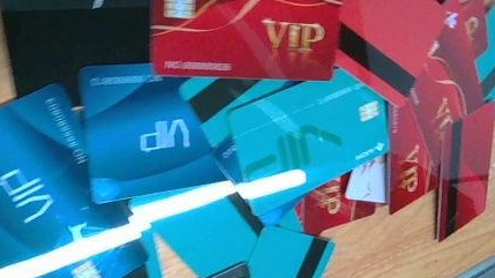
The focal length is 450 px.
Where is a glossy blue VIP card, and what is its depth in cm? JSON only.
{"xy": [9, 170], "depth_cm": 16.4}
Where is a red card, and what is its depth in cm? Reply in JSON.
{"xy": [245, 7], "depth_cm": 18.5}
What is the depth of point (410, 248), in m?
0.294
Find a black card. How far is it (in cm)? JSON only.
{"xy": [73, 5], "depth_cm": 15.9}
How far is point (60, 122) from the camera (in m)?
0.168
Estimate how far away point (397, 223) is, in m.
0.279
